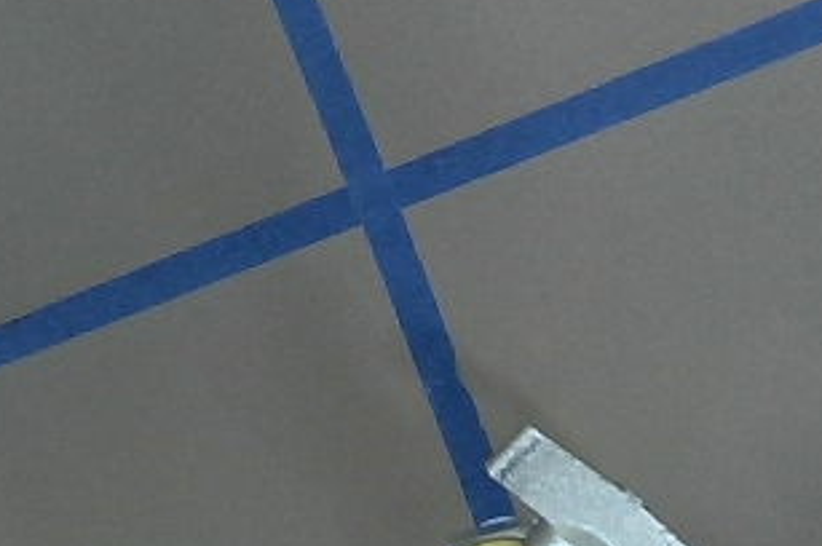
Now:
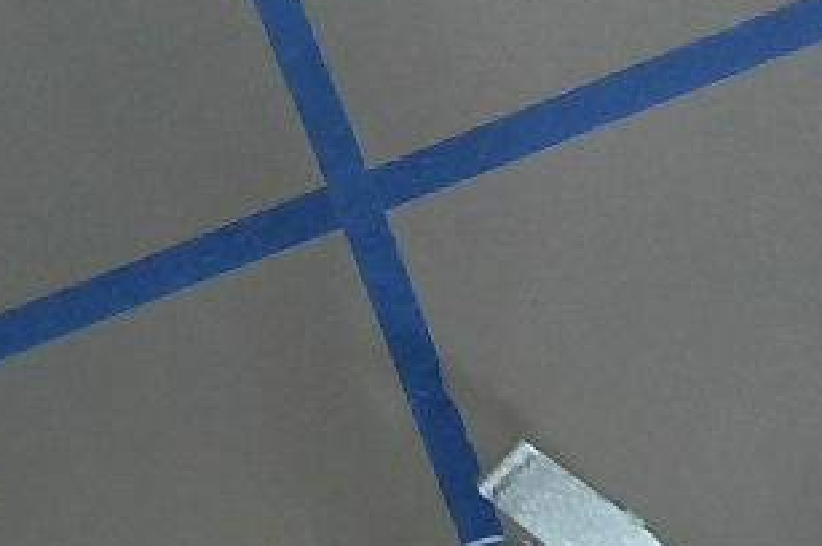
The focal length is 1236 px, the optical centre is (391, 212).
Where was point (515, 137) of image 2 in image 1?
[525, 139]
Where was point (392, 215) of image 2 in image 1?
[409, 213]
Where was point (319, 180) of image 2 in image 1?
[340, 180]
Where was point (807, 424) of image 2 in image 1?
[804, 411]
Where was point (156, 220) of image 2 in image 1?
[186, 219]
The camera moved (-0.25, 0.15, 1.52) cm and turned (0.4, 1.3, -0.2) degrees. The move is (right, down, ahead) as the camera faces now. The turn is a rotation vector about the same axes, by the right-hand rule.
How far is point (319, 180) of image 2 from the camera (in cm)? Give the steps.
Match in image 1: (340, 180)
Lens distortion: small
With the camera's turn undone = (340, 180) rotated by (-0.4, -1.3, 0.2) degrees = (312, 188)
Shift in y = 188 - 180 = 8 px, too small to triangulate
Depth by eye ≈ 28.0 cm
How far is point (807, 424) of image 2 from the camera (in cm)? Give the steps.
Match in image 1: (804, 411)
Lens distortion: small
With the camera's turn undone = (804, 411) rotated by (-0.4, -1.3, 0.2) degrees = (773, 420)
Shift in x = 773 - 807 = -34 px
Pixels from centre = 773 - 391 = 382 px
Depth = (focal length · move right - pixels from centre · move ahead) / shift = (1236 · (-0.25) - 382 · 1.52) / (-34) = (-309 - 580.64) / (-34) = -889.64 / (-34) = 26.2 cm
